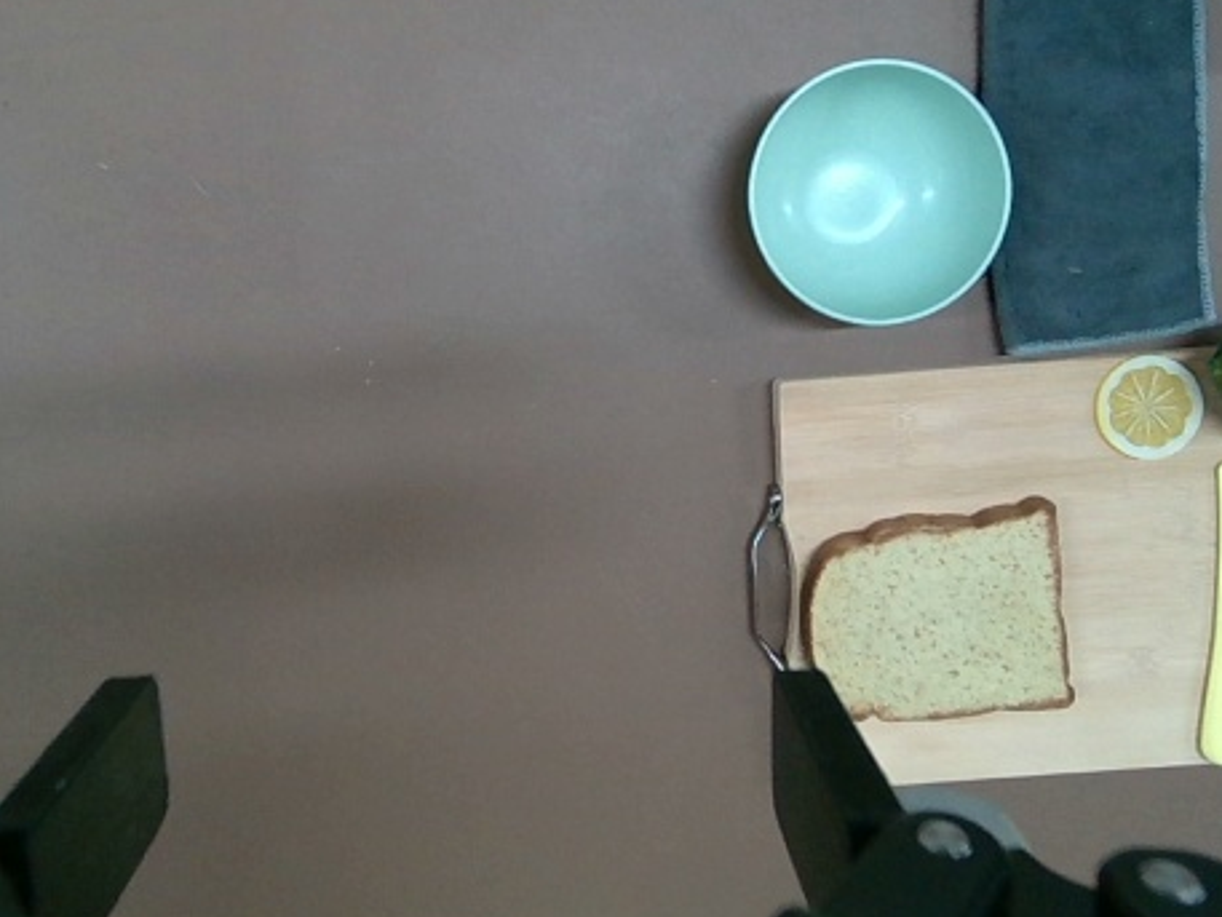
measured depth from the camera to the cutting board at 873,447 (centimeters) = 57
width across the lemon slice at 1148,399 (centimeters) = 6
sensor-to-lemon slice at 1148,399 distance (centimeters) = 57
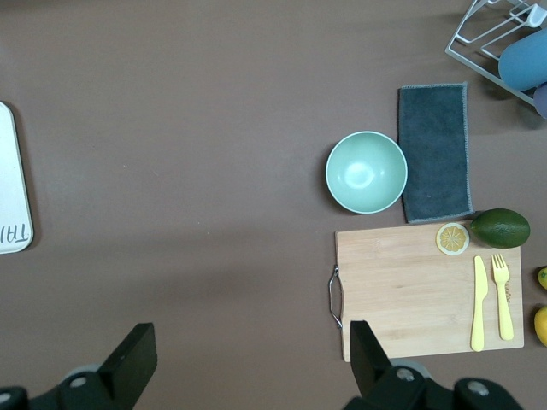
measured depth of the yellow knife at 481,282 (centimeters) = 58
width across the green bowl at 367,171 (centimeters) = 13
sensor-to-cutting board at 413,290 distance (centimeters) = 58
